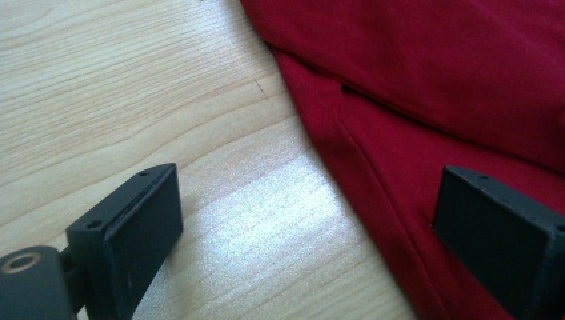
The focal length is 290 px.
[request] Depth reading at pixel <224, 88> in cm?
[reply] 12.8
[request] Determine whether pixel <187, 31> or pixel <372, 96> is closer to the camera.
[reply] pixel <372, 96>
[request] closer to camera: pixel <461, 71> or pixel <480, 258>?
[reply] pixel <480, 258>
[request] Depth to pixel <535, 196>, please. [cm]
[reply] 10.0
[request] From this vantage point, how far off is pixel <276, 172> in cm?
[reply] 10.9
